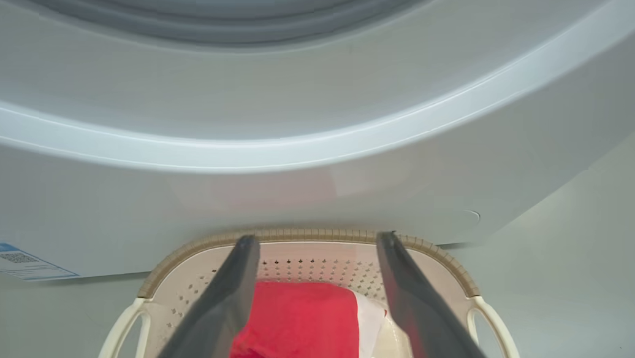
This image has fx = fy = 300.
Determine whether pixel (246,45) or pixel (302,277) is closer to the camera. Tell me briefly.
I'd say pixel (246,45).

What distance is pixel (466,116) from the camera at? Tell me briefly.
About 18.0 centimeters.

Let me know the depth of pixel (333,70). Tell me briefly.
Close to 16.1 centimeters.

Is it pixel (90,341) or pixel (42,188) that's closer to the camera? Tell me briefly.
Looks like pixel (42,188).

